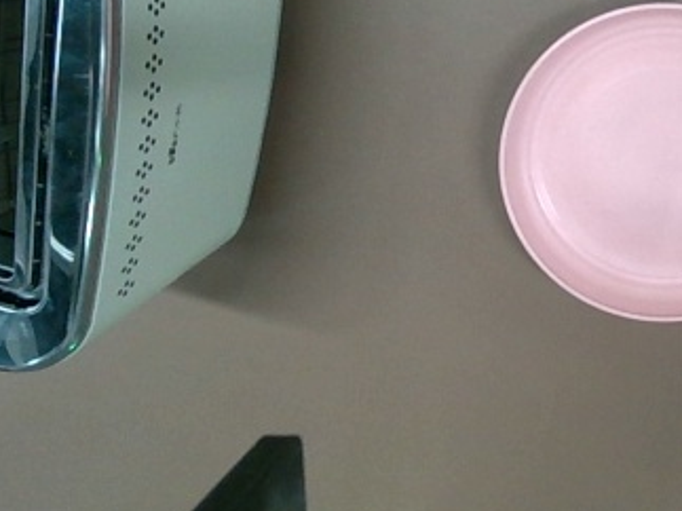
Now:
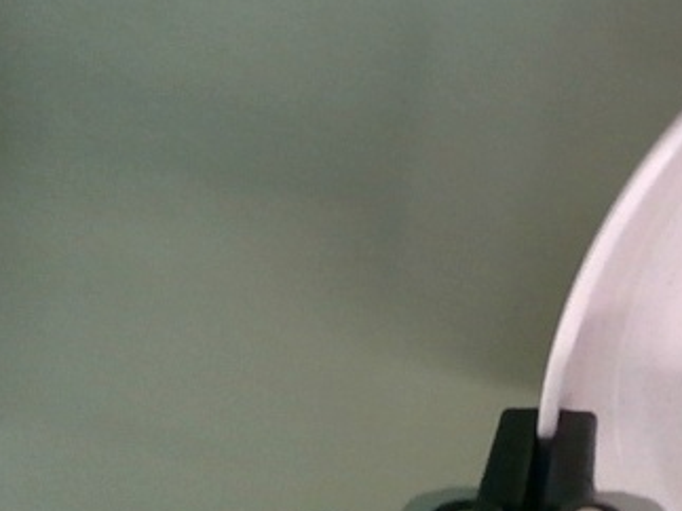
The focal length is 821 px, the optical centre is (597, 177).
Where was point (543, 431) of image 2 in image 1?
on the gripper
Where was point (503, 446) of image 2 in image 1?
on the gripper
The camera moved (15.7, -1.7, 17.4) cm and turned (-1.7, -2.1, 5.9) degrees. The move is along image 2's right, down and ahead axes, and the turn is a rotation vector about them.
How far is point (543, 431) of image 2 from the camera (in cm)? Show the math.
Same point in image 1: it moves with the camera, so can't triangulate
Depth by eye ≈ 15.1 cm
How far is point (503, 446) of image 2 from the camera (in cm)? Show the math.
Same point in image 1: it moves with the camera, so can't triangulate
Depth by eye ≈ 14.6 cm
